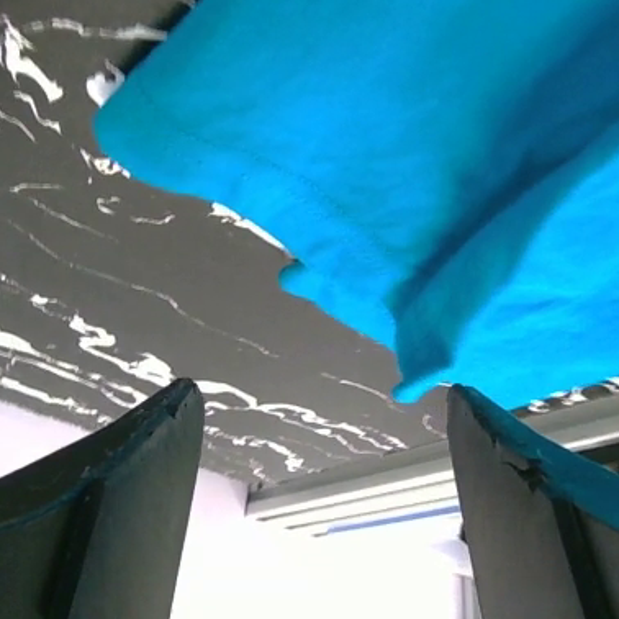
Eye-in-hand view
The distance separating the cloth at (542, 148) from the fingertips is 7.7 centimeters.
